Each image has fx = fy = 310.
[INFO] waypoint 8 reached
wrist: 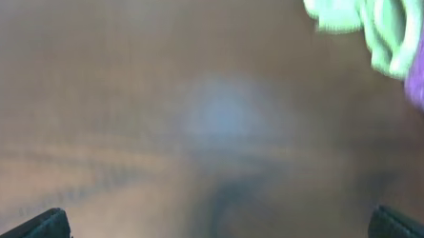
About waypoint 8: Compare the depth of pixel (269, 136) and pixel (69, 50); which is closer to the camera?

pixel (269, 136)

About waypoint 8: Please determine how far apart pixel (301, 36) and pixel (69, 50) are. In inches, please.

7.3 inches

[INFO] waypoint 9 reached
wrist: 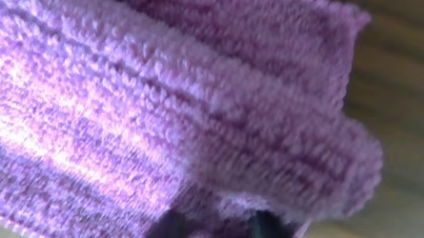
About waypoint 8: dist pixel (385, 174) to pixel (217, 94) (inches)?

4.8 inches

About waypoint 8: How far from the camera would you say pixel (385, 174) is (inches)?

7.5 inches

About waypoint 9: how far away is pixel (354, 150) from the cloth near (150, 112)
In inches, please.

1.8 inches

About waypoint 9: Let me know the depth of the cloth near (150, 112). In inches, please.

2.9 inches

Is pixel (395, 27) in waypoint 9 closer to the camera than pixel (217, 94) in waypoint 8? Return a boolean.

true

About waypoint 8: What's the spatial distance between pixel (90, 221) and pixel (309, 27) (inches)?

8.4 inches

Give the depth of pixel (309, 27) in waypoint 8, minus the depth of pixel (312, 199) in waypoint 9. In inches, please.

7.0 inches

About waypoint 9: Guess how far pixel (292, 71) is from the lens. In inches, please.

2.8 inches

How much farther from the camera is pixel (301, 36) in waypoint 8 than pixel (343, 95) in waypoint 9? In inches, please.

6.7 inches

